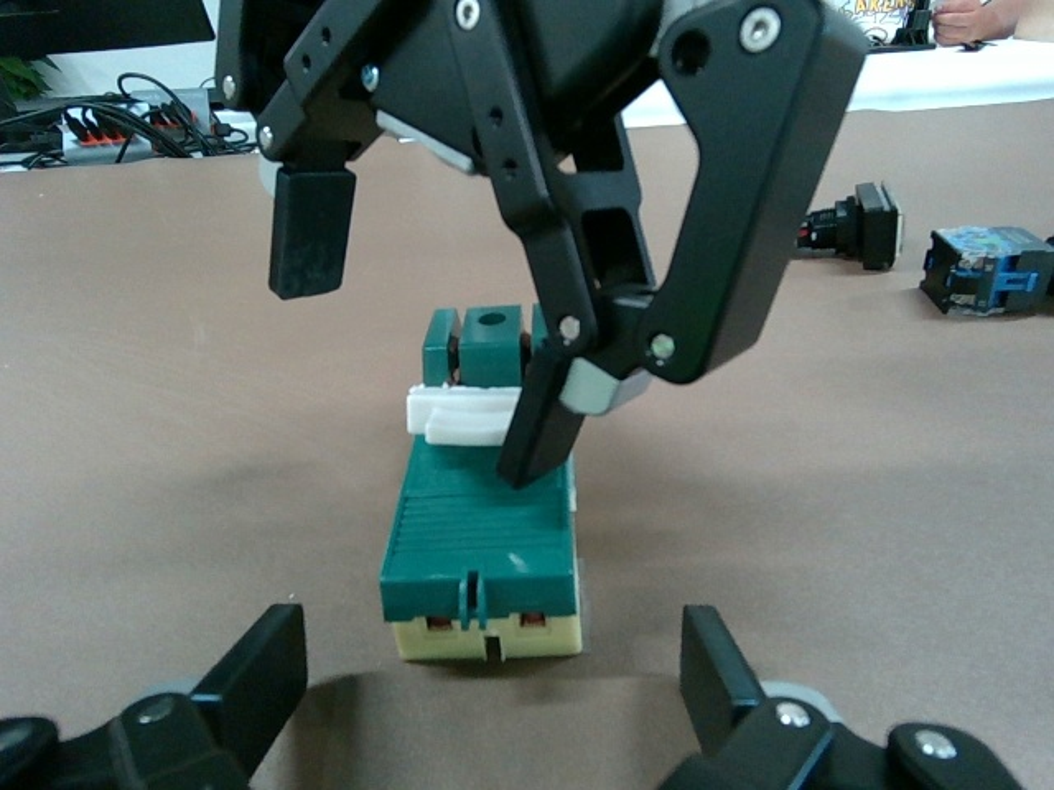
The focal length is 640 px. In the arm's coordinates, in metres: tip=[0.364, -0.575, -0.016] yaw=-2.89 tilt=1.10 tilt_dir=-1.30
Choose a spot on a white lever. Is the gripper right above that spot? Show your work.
White lever: at (463, 413)
Going straight down, the gripper lands at: (492, 643)
Gap right in the picture ≈ -0.004 m
Gap up in the picture ≈ 0.028 m
Picture right, in the arm's axes = (cos(yaw), sin(yaw)) = (cos(-2.89), sin(-2.89)) = (-0.969, -0.249)
Picture up, in the arm's axes = (-sin(yaw), cos(yaw)) = (0.249, -0.969)
Move = gap right * picture right + gap up * picture up = -0.004 * (-0.969, -0.249) + 0.028 * (0.249, -0.969) = (0.011, -0.026) m
New position = tip + move = (0.364, -0.575) + (0.011, -0.026) = (0.375, -0.601) m
Distance to move = sqrt(0.011^2 + (-0.026)^2) = 0.028 m
Lined up (within 0.02 m)? 0.028 >= 0.02, so no
